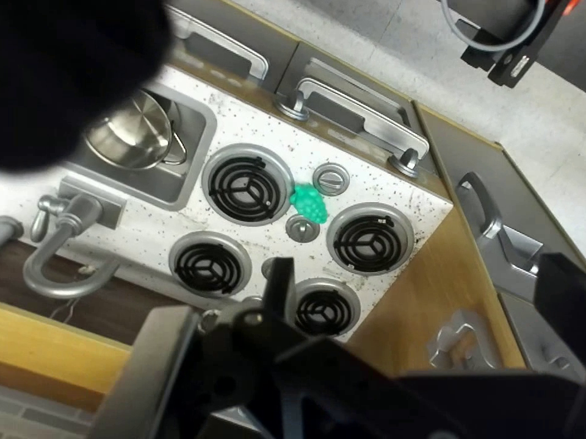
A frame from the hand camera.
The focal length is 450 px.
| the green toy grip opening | 42 millimetres |
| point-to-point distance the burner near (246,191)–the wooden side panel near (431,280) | 296 millimetres |
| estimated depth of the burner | 654 millimetres |
